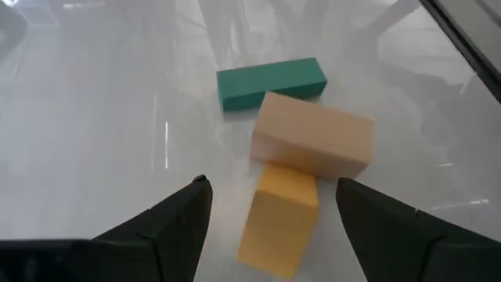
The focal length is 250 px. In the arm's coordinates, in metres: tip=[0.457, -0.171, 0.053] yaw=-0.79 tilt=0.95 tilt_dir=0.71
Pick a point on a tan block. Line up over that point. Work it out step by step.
Tan block: pixel (314, 145)
Going straight down, the gripper lands at: (276, 187)
Gap right in the image ≈ 0.021 m
Gap up in the image ≈ 0.026 m
Image right, in the arm's axes = (cos(yaw), sin(yaw)) = (cos(-0.79), sin(-0.79)) = (0.704, -0.710)
Image up, in the arm's axes = (-sin(yaw), cos(yaw)) = (0.710, 0.704)
Move = gap right × image right + gap up × image up = 0.021 × (0.704, -0.710) + 0.026 × (0.710, 0.704) = (0.033, 0.003) m
Goal = tip + move = (0.457, -0.171) + (0.033, 0.003) = (0.490, -0.168) m
Length of the move = √(0.033² + 0.003²) = 0.033 m
Lined up already (within 0.02 m)? 0.033 ≥ 0.02, so no
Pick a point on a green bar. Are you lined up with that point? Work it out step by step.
Green bar: pixel (269, 82)
Going straight down, the gripper lands at: (276, 187)
Gap right in the image ≈ 0.002 m
Gap up in the image ≈ 0.081 m
Image right, in the arm's axes = (cos(yaw), sin(yaw)) = (cos(-0.79), sin(-0.79)) = (0.704, -0.710)
Image up, in the arm's axes = (-sin(yaw), cos(yaw)) = (0.710, 0.704)
Move = gap right × image right + gap up × image up = 0.002 × (0.704, -0.710) + 0.081 × (0.710, 0.704) = (0.059, 0.056) m
Goal = tip + move = (0.457, -0.171) + (0.059, 0.056) = (0.516, -0.115) m
Length of the move = √(0.059² + 0.056²) = 0.081 m
Lined up (within 0.02 m)? 0.081 ≥ 0.02, so no
